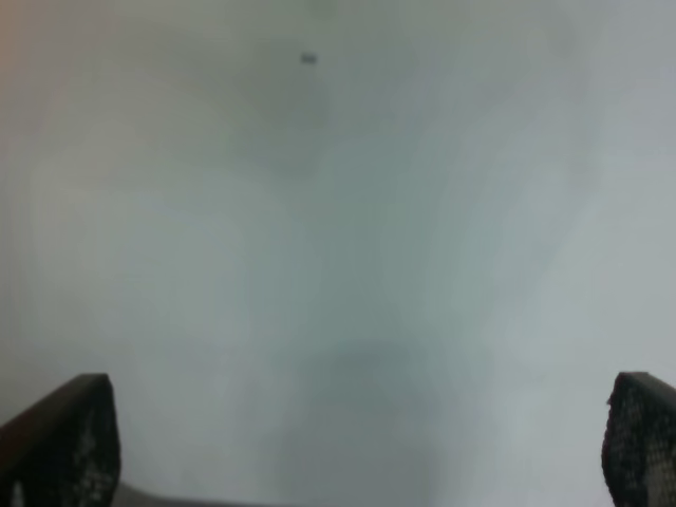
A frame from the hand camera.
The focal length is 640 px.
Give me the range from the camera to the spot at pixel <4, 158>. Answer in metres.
About 0.324 metres.
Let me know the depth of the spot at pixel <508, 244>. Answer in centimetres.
It's roughly 31.9 centimetres from the lens.
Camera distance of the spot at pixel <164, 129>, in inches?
It's 12.5 inches away.
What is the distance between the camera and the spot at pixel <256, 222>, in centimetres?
It's roughly 32.4 centimetres from the lens.
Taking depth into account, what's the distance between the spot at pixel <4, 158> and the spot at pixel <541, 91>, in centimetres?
Looks like 26.3 centimetres.
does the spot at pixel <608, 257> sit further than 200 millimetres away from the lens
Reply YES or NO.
YES
